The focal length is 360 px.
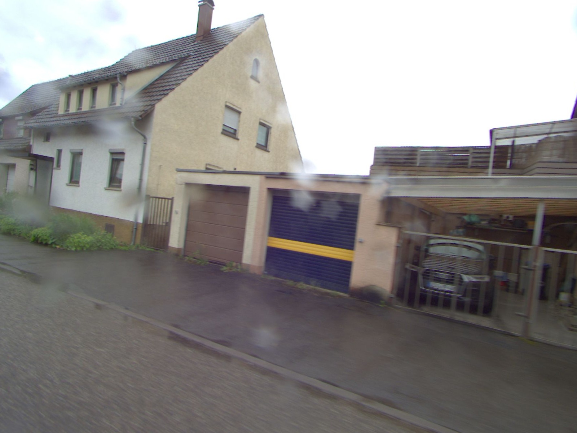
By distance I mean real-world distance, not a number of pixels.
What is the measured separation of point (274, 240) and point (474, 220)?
24.2ft

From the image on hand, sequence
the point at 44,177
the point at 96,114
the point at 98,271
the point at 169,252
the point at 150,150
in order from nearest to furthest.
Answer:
the point at 98,271 → the point at 169,252 → the point at 150,150 → the point at 96,114 → the point at 44,177

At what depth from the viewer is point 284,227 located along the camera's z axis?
29.6ft

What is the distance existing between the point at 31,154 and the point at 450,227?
56.1 feet

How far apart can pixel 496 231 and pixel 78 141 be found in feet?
53.3

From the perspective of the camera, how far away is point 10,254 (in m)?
8.06

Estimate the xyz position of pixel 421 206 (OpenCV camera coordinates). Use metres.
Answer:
(3.70, -0.26, 10.19)

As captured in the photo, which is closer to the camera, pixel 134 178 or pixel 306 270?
pixel 306 270

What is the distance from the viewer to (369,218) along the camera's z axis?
7.66 meters

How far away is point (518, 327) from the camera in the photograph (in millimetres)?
6918

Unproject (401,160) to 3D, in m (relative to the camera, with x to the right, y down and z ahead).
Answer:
(4.55, -2.17, 14.66)

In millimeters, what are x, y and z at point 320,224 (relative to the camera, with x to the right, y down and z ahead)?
(755, 189, 8472)

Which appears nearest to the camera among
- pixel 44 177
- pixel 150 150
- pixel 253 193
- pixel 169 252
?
pixel 253 193

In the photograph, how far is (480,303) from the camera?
7.37m

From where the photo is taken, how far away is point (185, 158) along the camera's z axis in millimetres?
12785

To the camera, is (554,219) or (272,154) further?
(272,154)

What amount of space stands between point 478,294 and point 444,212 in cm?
655

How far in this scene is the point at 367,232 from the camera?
7.66 m

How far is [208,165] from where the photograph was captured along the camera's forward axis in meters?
13.7

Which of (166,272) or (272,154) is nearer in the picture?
(166,272)

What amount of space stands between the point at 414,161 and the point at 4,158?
67.2 ft

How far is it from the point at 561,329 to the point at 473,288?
1786 mm

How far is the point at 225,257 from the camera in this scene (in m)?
9.92
